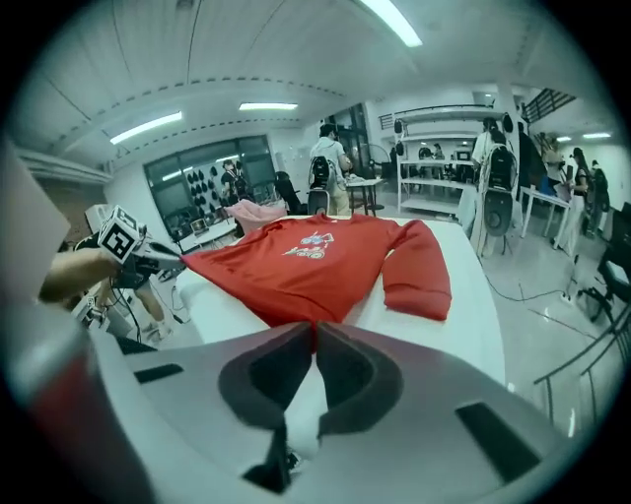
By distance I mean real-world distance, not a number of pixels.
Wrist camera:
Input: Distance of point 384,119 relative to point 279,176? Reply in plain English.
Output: 8.52 m
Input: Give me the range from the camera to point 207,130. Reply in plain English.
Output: It's roughly 2.62 m from the lens.
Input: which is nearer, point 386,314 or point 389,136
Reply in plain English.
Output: Should be point 386,314.
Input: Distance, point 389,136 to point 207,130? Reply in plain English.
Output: The distance is about 8.60 m.
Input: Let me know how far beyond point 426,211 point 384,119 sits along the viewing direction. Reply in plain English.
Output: Point 384,119 is farther by 3.65 m.
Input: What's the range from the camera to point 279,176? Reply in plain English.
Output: That's 2.15 m.
